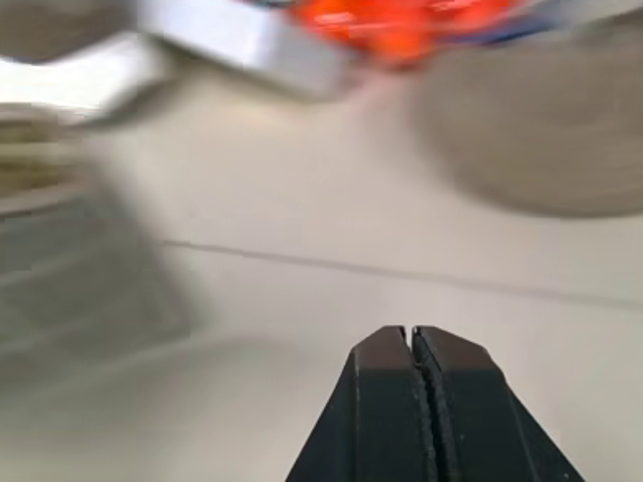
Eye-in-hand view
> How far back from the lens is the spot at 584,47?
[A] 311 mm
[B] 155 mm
A
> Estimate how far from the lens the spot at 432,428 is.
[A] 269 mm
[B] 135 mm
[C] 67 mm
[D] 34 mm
C
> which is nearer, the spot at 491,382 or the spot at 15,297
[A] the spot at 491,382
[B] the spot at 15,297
A
